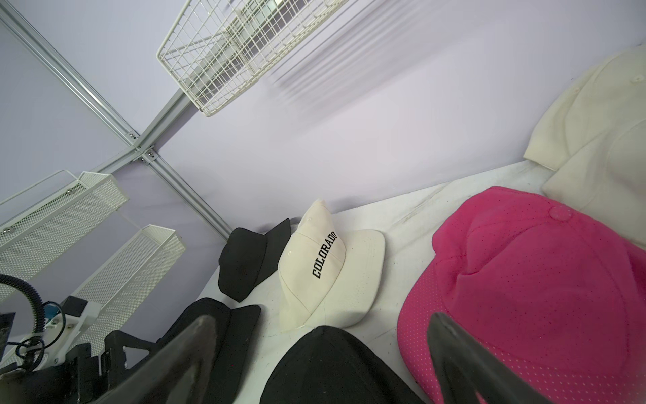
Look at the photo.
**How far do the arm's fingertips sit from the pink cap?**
21.1 centimeters

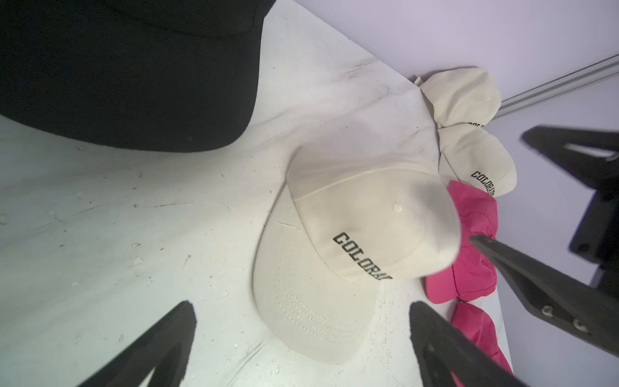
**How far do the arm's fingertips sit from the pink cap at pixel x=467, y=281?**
39.5 centimeters

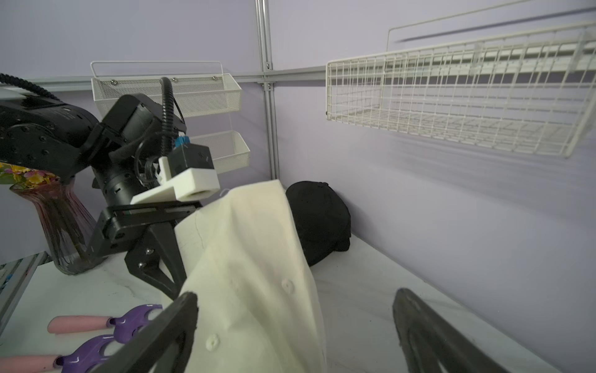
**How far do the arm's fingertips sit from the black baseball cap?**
39.0 centimeters

